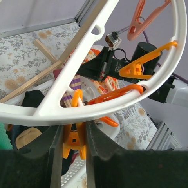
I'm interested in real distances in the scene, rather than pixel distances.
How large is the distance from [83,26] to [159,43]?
0.41m

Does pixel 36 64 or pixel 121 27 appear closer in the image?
pixel 36 64

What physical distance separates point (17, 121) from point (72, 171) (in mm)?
417

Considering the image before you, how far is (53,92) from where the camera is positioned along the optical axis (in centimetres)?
10.0

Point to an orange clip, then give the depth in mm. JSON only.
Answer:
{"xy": [75, 138], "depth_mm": 125}

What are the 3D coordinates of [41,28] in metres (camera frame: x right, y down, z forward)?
(-0.236, -0.295, 0.738)

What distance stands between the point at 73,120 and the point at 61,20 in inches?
33.37

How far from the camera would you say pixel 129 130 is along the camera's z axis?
76.0cm

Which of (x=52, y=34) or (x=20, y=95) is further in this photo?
(x=52, y=34)

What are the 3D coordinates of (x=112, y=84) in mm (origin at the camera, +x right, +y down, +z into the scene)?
(80, -42, 757)

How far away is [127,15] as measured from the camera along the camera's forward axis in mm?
800

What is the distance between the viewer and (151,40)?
2.598ft

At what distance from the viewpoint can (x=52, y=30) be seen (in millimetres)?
764

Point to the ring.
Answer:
(28, 114)

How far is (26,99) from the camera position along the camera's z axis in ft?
1.38

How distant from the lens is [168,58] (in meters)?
0.17

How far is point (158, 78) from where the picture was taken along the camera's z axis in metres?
0.16

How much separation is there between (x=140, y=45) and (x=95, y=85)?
11.18 inches

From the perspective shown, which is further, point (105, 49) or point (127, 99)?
point (105, 49)
